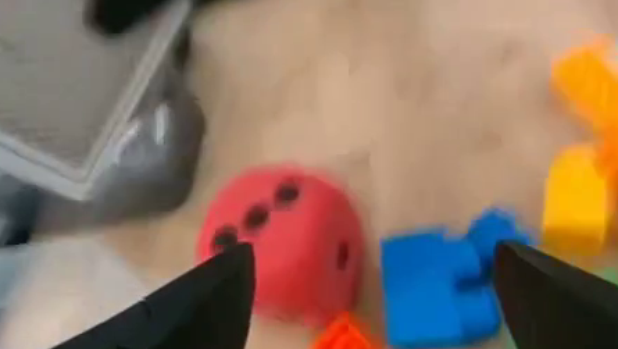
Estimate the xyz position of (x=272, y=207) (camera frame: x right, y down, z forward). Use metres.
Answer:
(-0.020, 0.019, 0.260)

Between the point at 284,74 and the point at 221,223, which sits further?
the point at 284,74

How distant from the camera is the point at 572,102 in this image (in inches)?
12.00

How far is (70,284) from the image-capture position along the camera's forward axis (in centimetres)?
39.0

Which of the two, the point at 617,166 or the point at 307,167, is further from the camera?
the point at 307,167

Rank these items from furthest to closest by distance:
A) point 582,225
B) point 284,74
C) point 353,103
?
point 284,74
point 353,103
point 582,225

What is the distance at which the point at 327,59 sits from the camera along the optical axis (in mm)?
447

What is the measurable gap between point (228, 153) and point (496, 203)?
9.38 inches

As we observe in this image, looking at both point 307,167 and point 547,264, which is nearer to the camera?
point 547,264

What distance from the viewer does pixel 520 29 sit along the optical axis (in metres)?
0.376

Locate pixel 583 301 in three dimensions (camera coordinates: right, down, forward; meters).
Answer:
(0.045, 0.021, 0.071)

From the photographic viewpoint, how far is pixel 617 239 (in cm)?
25.2

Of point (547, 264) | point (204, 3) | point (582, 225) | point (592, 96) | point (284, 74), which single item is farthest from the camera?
point (204, 3)

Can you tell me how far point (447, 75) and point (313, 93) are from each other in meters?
0.124

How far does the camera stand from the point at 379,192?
0.334 meters

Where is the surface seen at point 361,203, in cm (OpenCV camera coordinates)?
(3.9, 2.2, 33.4)

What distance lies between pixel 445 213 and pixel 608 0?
0.237 m

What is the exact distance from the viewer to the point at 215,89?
0.486 m

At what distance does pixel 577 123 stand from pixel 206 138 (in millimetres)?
315

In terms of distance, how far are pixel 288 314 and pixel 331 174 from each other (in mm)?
132

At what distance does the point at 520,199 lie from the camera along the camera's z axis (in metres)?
0.290

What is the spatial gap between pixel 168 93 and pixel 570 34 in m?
0.331

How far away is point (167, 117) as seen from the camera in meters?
0.370
